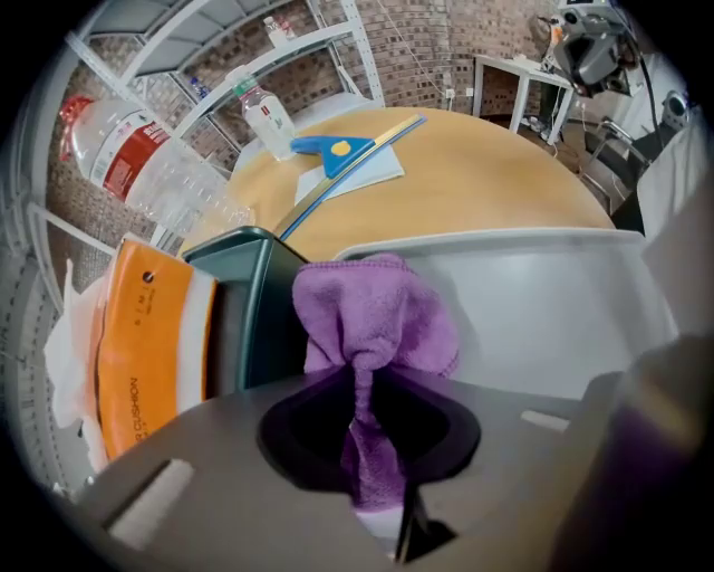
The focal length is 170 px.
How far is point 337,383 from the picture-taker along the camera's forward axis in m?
0.076

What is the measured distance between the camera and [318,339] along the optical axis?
0.322ft

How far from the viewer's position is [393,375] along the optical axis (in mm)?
81

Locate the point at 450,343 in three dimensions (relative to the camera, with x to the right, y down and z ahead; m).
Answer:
(0.060, 0.041, 0.103)

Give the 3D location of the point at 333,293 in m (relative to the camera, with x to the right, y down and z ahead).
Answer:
(-0.017, 0.006, 0.097)

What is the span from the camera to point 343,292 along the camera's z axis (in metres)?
0.096

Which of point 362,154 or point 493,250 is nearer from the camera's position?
point 493,250

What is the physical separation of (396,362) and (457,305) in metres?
0.060

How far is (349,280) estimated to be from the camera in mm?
97

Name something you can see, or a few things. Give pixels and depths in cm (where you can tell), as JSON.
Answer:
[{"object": "dark teal box", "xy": [251, 303]}, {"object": "small bottle", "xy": [266, 113]}, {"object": "purple cloth", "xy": [379, 318], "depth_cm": 9.3}, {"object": "orange pack", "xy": [146, 348]}, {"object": "red label", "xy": [132, 156]}, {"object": "brick wall", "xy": [391, 46]}]

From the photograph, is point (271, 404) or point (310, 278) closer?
point (271, 404)

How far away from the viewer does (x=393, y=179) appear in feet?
0.590

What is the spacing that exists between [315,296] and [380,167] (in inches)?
7.62

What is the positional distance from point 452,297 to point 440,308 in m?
0.018

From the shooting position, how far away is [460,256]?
12.1 cm

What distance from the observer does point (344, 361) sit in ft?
0.317

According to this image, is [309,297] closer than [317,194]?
Yes

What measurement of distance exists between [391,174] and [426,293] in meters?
0.160
